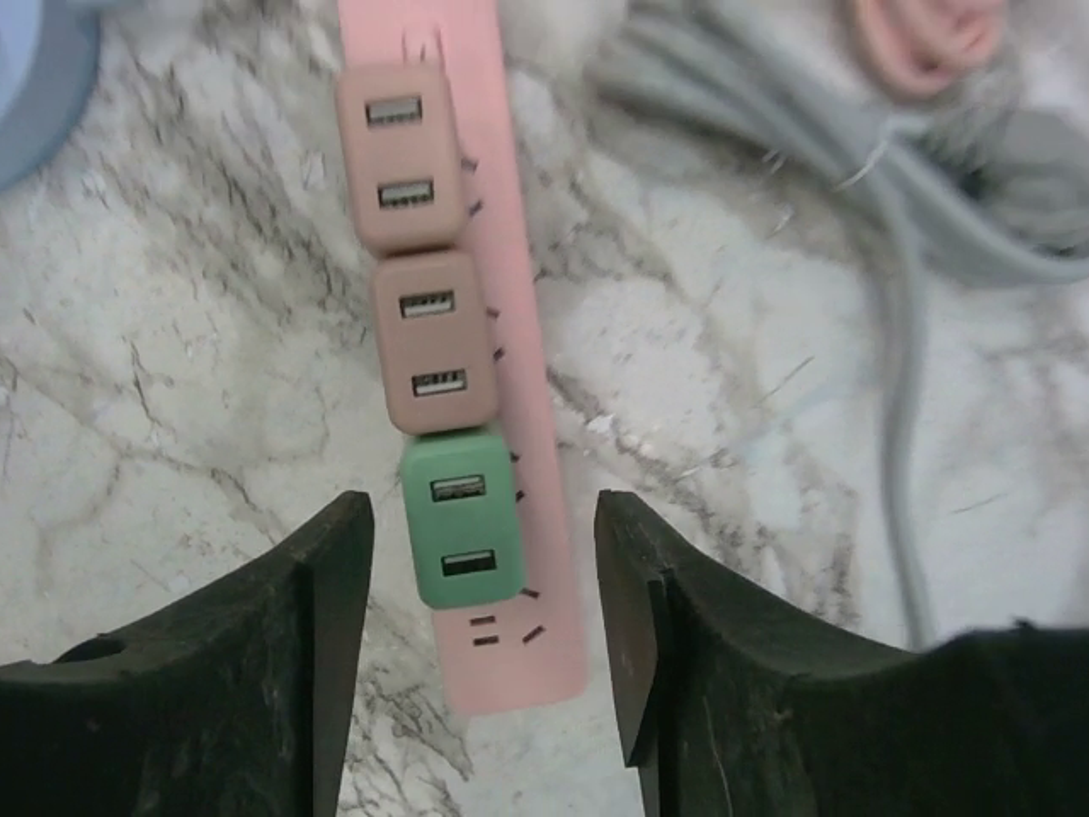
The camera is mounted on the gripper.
Operator: Is the plug seen at [458, 477] more than 0.011 meters in width?
Robot: yes
Operator: Which one's nearer, the plug seen at [458, 477] or the pink strip seen at [513, 673]?
Robot: the plug
Operator: For the log: distance between the pink strip seen at [513, 673] and the plug seen at [458, 477] in m?
Robot: 0.084 meters
Operator: What's the biggest dimension of the plug seen at [458, 477] in m?
Robot: 0.041 meters
